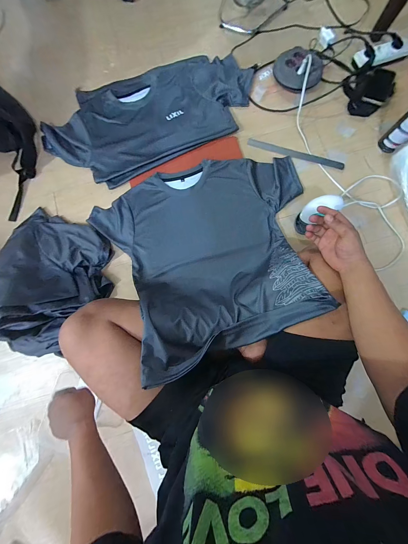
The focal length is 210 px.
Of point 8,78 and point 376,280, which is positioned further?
point 8,78

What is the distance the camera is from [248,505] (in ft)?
0.700

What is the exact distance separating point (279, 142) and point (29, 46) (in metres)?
1.018

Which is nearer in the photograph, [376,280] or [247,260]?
[376,280]

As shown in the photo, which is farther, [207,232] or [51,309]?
[207,232]

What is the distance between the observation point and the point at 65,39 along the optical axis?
793mm

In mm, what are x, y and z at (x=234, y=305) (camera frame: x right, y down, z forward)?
(77, 80, 530)

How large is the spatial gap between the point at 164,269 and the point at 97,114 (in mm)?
598

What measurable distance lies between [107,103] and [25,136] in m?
0.286

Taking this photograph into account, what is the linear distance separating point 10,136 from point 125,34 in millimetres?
594

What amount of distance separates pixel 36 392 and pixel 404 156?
1.252m

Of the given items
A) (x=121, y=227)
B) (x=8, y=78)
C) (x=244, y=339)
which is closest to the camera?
(x=244, y=339)

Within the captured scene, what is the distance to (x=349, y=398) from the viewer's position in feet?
1.954

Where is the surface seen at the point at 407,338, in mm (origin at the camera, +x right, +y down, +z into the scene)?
(334, 107, 343)

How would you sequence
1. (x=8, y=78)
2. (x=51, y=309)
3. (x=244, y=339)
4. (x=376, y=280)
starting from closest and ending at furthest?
(x=376, y=280), (x=244, y=339), (x=51, y=309), (x=8, y=78)

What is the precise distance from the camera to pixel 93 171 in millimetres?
694

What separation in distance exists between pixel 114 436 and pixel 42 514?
29.6cm

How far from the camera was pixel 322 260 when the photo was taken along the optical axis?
0.483 m

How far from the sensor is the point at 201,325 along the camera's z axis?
494 millimetres

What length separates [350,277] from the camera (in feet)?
1.405

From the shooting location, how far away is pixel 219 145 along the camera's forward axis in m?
0.699

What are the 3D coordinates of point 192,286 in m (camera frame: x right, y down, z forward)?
(-0.033, 0.039, 0.638)

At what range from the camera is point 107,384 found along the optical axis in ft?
1.380
